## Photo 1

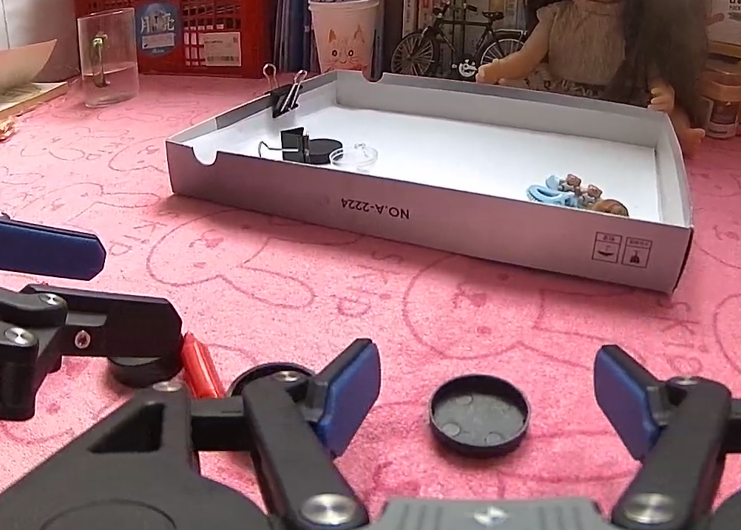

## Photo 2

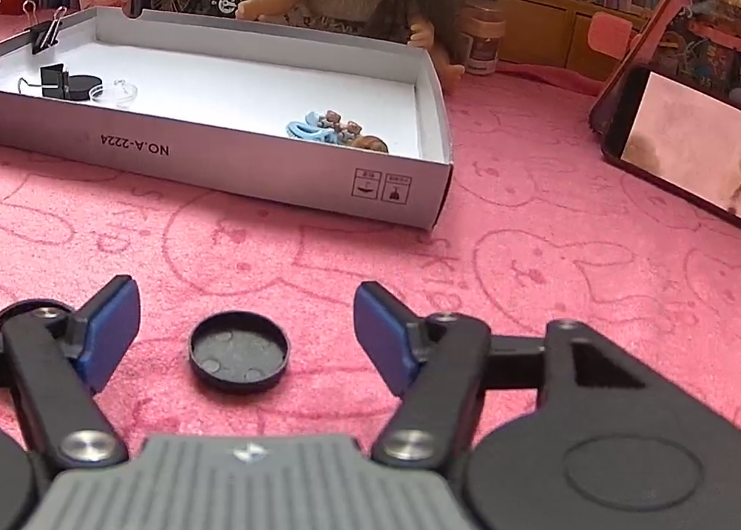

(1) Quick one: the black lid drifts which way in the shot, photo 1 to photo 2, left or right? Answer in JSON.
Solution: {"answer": "left"}
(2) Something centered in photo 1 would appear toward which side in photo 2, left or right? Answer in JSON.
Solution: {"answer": "left"}
